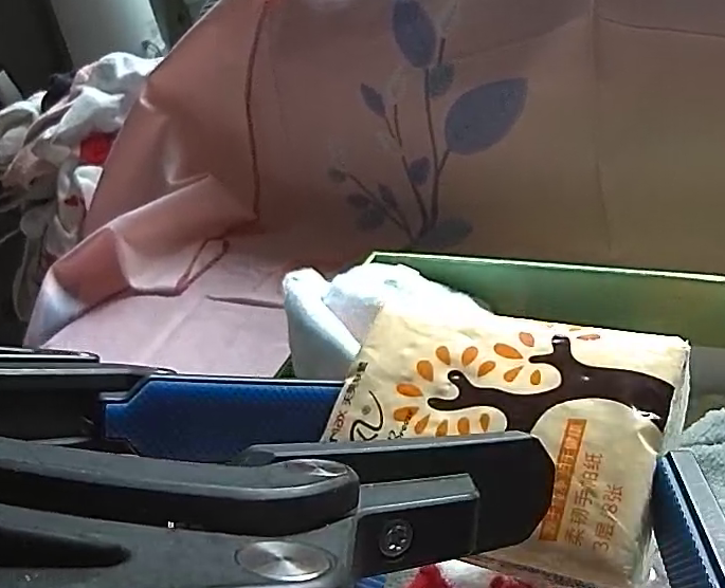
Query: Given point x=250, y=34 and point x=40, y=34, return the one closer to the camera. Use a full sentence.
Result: The nearer to the camera, of point x=250, y=34 and point x=40, y=34, is point x=250, y=34.
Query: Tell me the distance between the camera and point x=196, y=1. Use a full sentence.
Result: Measured from the camera, point x=196, y=1 is 45.9 inches away.
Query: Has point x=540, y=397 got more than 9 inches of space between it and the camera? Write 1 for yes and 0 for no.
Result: 0
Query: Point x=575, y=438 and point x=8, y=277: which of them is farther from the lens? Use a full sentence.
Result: Ranking point x=575, y=438 and point x=8, y=277 by depth, the farther comes out as point x=8, y=277.
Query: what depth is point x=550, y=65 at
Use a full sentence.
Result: Point x=550, y=65 appears at a camera distance of 13.4 inches.
